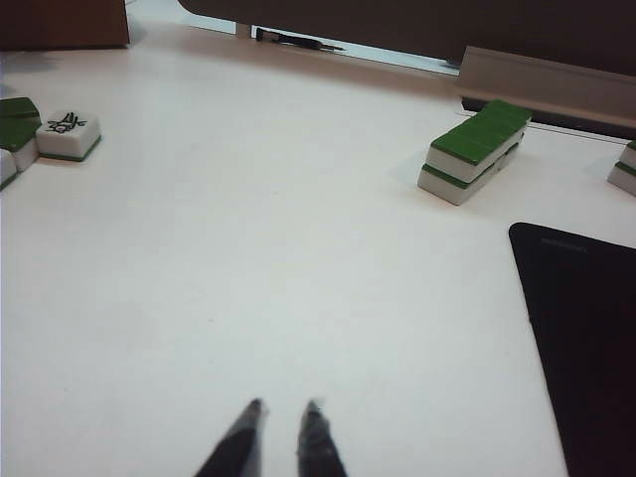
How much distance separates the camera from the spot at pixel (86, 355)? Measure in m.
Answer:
0.228 m.
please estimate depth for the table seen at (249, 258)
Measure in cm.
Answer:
30.1 cm.
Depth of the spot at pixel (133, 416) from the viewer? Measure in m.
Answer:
0.207 m.
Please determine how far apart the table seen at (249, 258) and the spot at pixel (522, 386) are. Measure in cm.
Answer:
18.1 cm.
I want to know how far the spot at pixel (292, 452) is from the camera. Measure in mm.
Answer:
205 mm.
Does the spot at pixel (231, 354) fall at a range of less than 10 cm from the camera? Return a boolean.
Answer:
False
